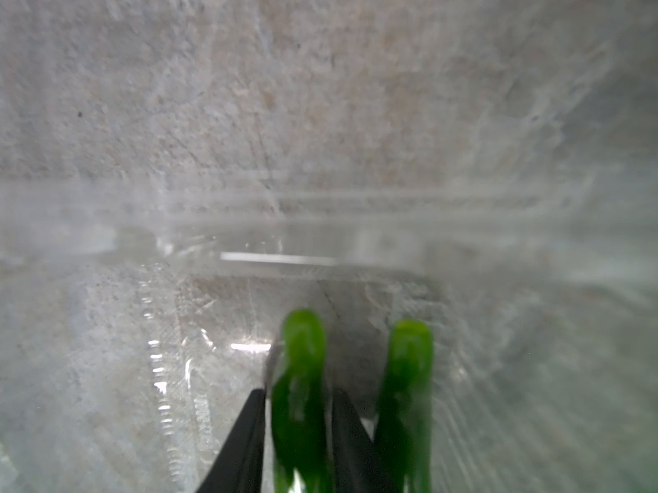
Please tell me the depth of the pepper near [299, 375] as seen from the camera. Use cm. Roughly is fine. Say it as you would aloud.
eight centimetres
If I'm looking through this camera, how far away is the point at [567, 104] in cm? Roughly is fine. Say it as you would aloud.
seven centimetres
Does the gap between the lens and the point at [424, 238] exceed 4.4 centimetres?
yes
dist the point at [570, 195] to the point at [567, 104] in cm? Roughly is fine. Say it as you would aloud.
two centimetres
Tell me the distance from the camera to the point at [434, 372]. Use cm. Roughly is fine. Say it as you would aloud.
nine centimetres
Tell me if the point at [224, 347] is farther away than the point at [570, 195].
yes
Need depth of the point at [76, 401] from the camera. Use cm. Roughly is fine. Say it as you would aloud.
eleven centimetres
